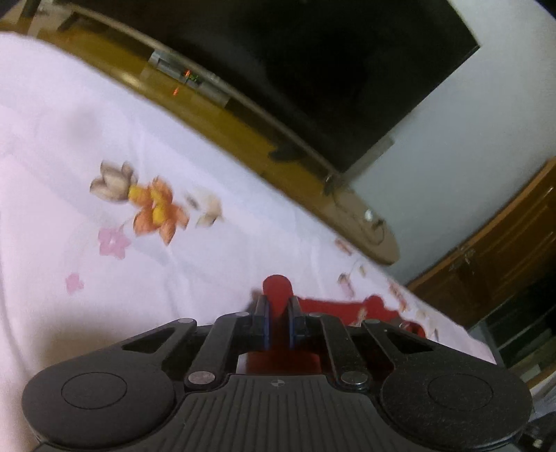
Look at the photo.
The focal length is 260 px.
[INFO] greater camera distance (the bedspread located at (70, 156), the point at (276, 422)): The bedspread located at (70, 156).
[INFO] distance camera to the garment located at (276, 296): 0.158m.
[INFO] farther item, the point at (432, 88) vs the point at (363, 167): The point at (363, 167).
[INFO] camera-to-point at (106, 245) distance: 0.106m.
